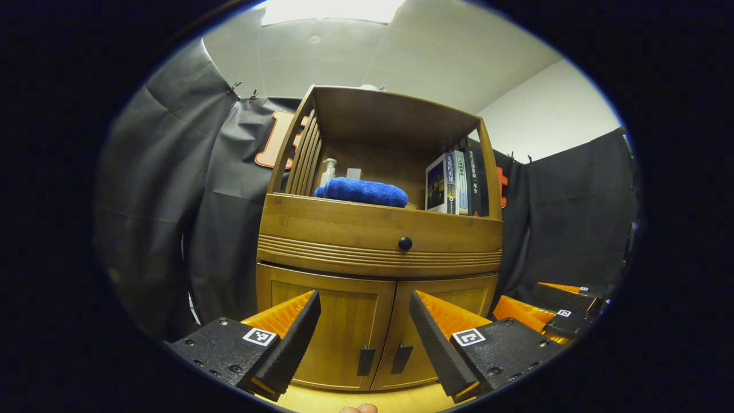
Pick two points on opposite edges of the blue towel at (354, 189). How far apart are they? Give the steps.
Physical size ≈ 16.9 cm
Endpoints: (324, 186), (407, 196)
Size in the image = sqrt((407 - 324)^2 + (196 - 186)^2) = 84 px
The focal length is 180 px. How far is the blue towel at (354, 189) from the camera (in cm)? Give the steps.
Distance = focal length * physical size / size in the image = 180 * 16.9 / 84 = 36.2 cm
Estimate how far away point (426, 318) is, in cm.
9.7
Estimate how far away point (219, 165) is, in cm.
53.9
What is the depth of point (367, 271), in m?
0.302
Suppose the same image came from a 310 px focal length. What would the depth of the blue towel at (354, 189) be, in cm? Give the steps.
Distance = focal length * physical size / size in the image = 310 * 16.9 / 84 = 62.4 cm
